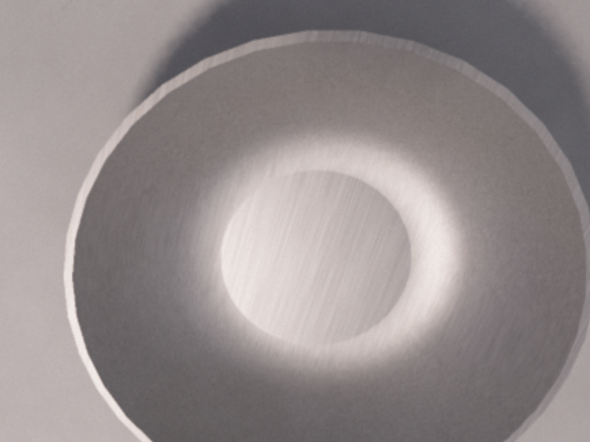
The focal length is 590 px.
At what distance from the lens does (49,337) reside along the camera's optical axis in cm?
26.1

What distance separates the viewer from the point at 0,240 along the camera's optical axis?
0.806ft

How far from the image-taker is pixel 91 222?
20.2 centimetres

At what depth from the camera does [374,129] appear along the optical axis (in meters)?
0.221

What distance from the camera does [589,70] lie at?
0.226m

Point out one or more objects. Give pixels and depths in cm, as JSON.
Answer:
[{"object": "bowl", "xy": [329, 269], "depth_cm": 24.6}]

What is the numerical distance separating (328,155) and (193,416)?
0.121 m

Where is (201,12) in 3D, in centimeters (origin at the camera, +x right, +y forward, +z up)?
(-3.5, 21.8, 7.7)

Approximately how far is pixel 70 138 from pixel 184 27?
6.4cm

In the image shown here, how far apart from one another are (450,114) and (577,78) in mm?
58

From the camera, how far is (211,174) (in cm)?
22.8

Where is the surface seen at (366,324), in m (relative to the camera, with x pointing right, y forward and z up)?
(0.030, 0.254, -0.044)

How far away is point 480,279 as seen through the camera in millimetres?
236

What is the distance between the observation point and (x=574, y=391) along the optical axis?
269mm
